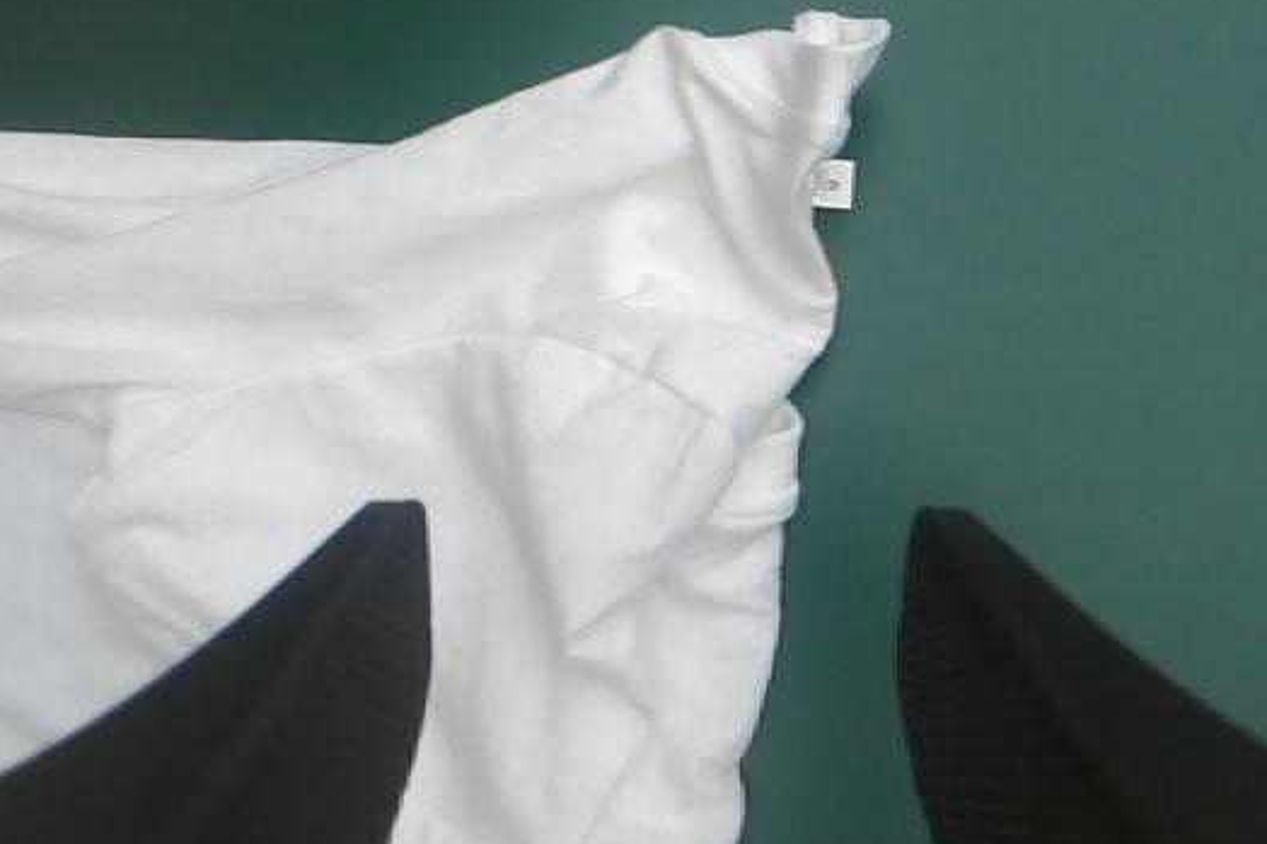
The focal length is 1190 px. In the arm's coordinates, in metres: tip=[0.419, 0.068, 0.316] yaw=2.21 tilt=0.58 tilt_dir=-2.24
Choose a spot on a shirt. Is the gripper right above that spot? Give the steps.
Shirt: at (417, 380)
Going straight down, the gripper lands at: (786, 541)
Error right in the image ≈ -0.114 m
Error up in the image ≈ 0.046 m
Image right, in the arm's axes = (cos(yaw), sin(yaw)) = (cos(2.21), sin(2.21)) = (-0.597, 0.803)
Image up, in the arm's axes = (-sin(yaw), cos(yaw)) = (-0.803, -0.597)
Move = error right · image right + error up · image up = -0.114 · (-0.597, 0.803) + 0.046 · (-0.803, -0.597) = (0.031, -0.119) m
Goal = tip + move = (0.419, 0.068) + (0.031, -0.119) = (0.450, -0.051) m
Distance to move = √(0.031² + (-0.119)²) = 0.123 m
Lined up (within 0.02 m)? 0.123 ≥ 0.02, so no
